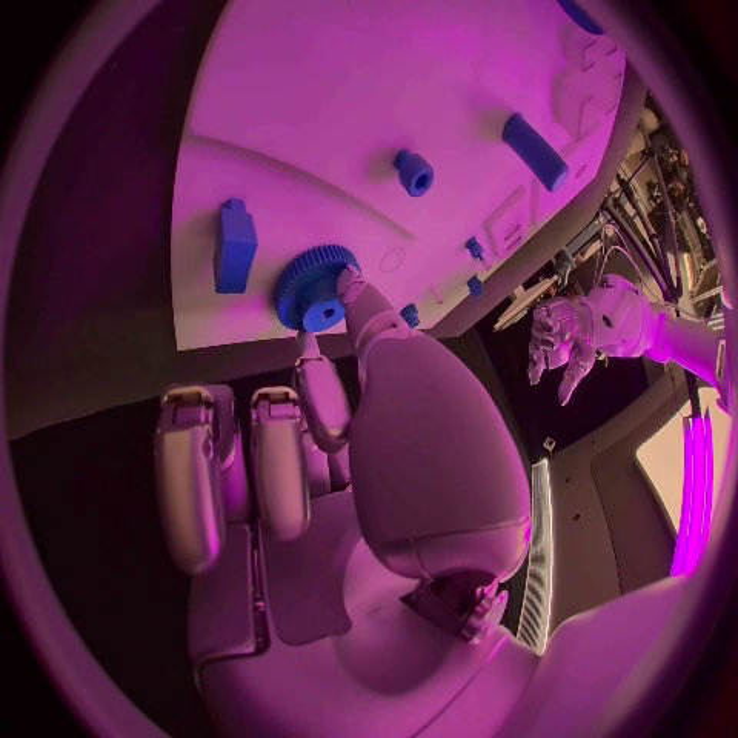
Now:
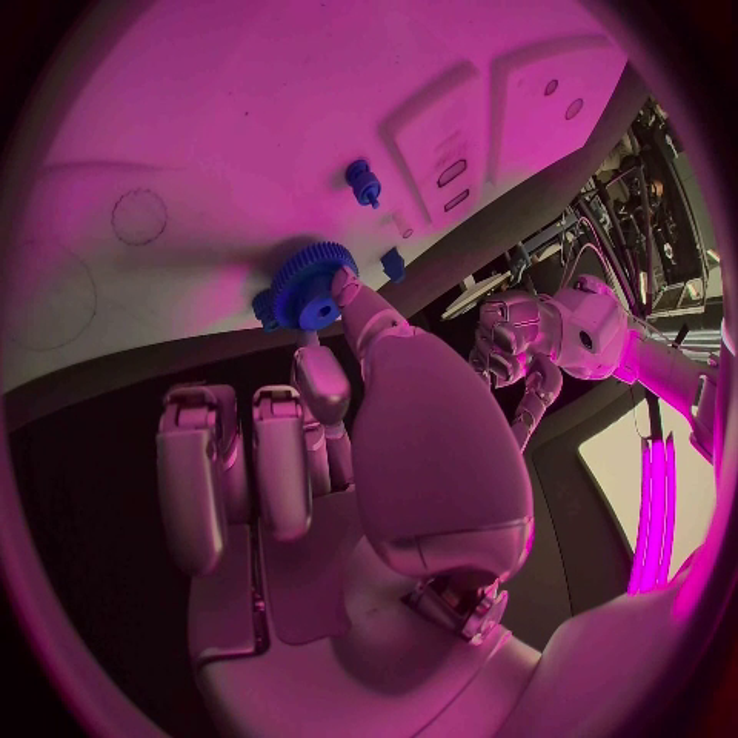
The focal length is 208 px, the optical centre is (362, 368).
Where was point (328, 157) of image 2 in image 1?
[463, 237]
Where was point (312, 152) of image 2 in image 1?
[458, 236]
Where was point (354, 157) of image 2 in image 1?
[471, 235]
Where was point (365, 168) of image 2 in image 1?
[475, 240]
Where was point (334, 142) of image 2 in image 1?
[467, 231]
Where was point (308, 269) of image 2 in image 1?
moved
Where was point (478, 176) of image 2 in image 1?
[526, 227]
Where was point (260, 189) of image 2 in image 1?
[436, 252]
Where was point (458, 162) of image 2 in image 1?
[516, 226]
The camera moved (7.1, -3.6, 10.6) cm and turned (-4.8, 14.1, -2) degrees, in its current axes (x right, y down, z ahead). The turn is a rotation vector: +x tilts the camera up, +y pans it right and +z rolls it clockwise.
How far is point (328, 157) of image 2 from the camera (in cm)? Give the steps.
Same point in image 1: (463, 237)
Lens distortion: too large to triangulate
Depth by eye ≈ 7.4 cm
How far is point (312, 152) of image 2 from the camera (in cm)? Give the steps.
Same point in image 1: (458, 236)
Lens distortion: too large to triangulate
Depth by eye ≈ 6.8 cm
